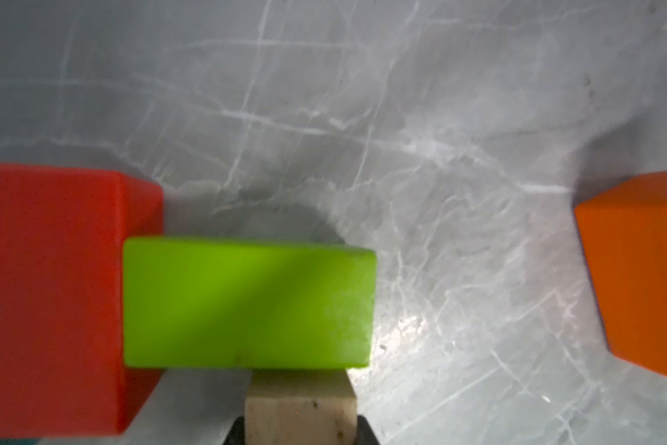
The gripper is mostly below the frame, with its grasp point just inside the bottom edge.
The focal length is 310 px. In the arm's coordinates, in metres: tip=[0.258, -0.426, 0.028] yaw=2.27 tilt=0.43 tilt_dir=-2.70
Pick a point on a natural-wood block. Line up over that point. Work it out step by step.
Natural-wood block: pixel (300, 406)
Spot straight below the gripper: (310, 431)
Error right in the picture ≈ -0.005 m
Error up in the picture ≈ 0.019 m
Picture right, in the arm's axes = (cos(yaw), sin(yaw)) = (cos(2.27), sin(2.27)) = (-0.644, 0.765)
Picture up, in the arm's axes = (-sin(yaw), cos(yaw)) = (-0.765, -0.644)
Move = error right · picture right + error up · picture up = -0.005 · (-0.644, 0.765) + 0.019 · (-0.765, -0.644) = (-0.011, -0.016) m
Goal = tip + move = (0.258, -0.426) + (-0.011, -0.016) = (0.247, -0.442) m
Distance to move = √((-0.011)² + (-0.016)²) = 0.019 m
Already lined up (within 0.02 m)? 0.019 < 0.02, so yes
